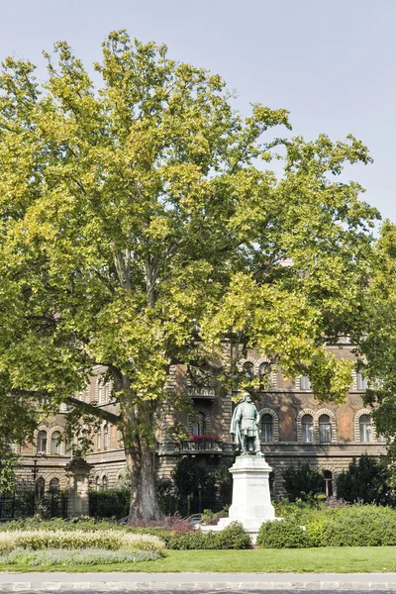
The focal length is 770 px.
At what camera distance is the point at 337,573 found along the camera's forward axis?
1650cm

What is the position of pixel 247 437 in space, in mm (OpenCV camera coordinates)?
(1661, 4655, 25734)

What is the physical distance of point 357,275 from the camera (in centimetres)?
2967

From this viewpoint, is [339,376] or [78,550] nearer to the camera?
[78,550]

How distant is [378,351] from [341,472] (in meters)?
21.6

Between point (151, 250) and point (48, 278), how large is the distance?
13.6 feet

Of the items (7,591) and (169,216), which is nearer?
(7,591)

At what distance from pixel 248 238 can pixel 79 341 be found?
7605mm

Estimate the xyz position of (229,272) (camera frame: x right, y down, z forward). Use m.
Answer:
(1.26, -0.98, 31.30)

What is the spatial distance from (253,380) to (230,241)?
20.2 feet

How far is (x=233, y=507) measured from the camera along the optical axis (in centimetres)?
2467

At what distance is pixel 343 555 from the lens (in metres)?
19.5

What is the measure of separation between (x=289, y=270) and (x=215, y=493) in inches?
832

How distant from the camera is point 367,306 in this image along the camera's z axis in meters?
30.6

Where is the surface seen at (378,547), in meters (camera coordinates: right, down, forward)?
(5.10, 7.09, 21.88)

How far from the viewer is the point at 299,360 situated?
27734mm

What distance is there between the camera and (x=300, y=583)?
1524cm

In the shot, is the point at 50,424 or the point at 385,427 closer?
the point at 385,427

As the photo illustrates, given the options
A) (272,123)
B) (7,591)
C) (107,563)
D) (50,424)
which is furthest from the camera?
(50,424)

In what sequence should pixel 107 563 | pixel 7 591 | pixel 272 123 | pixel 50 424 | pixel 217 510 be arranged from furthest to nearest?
pixel 50 424
pixel 217 510
pixel 272 123
pixel 107 563
pixel 7 591

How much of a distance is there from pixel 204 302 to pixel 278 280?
3.83 meters

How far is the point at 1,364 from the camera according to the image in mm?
26016

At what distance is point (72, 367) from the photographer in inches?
1057
